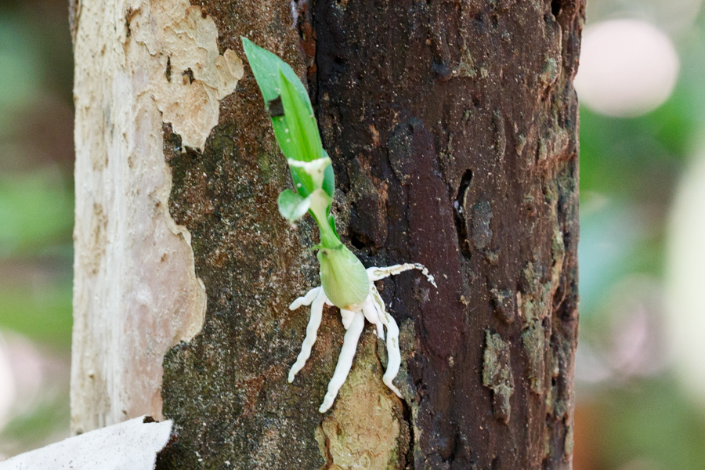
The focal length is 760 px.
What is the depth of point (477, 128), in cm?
16.5
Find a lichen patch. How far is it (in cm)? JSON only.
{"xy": [498, 375], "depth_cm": 17.0}
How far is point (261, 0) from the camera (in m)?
0.156
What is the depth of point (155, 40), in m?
0.162
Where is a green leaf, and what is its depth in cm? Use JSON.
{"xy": [272, 92], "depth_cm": 13.8}
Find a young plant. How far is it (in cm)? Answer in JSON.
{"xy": [317, 204], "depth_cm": 13.1}
